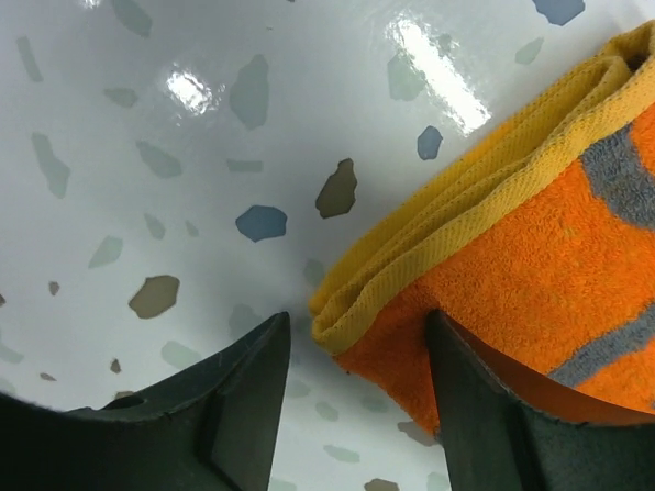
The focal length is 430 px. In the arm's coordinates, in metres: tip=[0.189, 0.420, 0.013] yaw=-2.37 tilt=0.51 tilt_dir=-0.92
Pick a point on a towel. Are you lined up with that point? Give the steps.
Towel: at (555, 241)
Spot straight below the gripper: (356, 322)
Offset right in the image ≈ 0.058 m
Offset up in the image ≈ 0.033 m
Image right, in the arm's axes = (cos(yaw), sin(yaw)) = (cos(-2.37), sin(-2.37)) = (-0.717, -0.697)
Image up, in the arm's axes = (-sin(yaw), cos(yaw)) = (0.697, -0.717)
Move = offset right × image right + offset up × image up = 0.058 × (-0.717, -0.697) + 0.033 × (0.697, -0.717) = (-0.019, -0.064) m
New position = tip + move = (0.189, 0.420) + (-0.019, -0.064) = (0.170, 0.356) m
Distance to move = √((-0.019)² + (-0.064)²) = 0.067 m
Lined up (within 0.02 m)? 0.067 ≥ 0.02, so no
